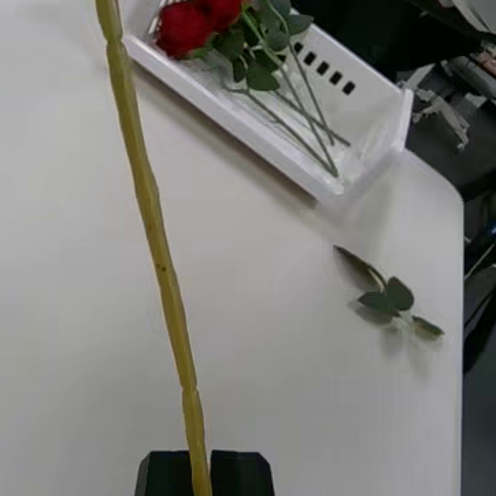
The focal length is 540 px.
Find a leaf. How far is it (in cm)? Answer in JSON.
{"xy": [396, 291], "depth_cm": 60.2}
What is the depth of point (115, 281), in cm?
41.9
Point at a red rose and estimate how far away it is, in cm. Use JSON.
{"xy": [181, 29], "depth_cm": 69.2}
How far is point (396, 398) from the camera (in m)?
0.489
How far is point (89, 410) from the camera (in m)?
0.336
